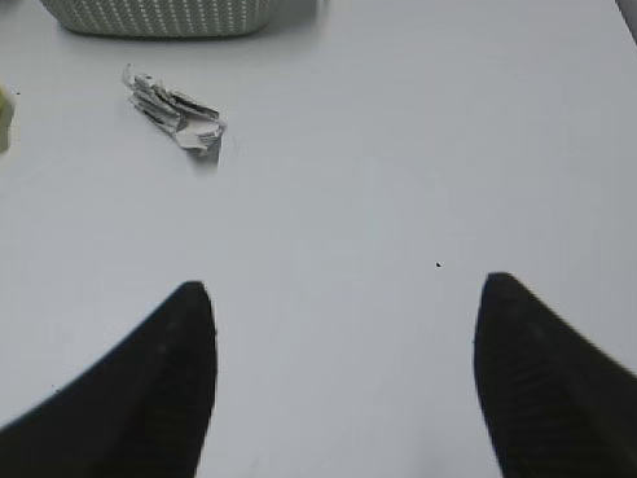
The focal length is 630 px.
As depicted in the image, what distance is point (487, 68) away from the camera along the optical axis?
1.555ft

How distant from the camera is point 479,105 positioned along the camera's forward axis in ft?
1.482

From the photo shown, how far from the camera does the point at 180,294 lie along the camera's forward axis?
11.2 centimetres

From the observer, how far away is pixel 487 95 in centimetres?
45.7

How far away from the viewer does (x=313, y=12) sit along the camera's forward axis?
515 mm

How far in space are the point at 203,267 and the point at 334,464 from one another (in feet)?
0.445

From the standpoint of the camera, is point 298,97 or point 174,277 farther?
point 298,97

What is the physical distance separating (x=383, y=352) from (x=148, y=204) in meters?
0.177

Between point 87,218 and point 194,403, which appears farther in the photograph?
point 87,218

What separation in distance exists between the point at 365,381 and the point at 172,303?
248mm

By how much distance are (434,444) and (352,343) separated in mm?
67

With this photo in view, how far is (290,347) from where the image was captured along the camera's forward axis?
354 millimetres

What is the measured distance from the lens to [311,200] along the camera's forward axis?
0.408m

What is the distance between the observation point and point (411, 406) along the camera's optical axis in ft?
1.099

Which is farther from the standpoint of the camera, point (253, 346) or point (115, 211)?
point (115, 211)

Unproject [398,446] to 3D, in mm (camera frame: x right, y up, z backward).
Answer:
(40, -103, -325)

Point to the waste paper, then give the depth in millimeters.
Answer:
(174, 117), 440 millimeters

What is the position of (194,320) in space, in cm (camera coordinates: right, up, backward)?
(-2.0, -1.3, -10.6)
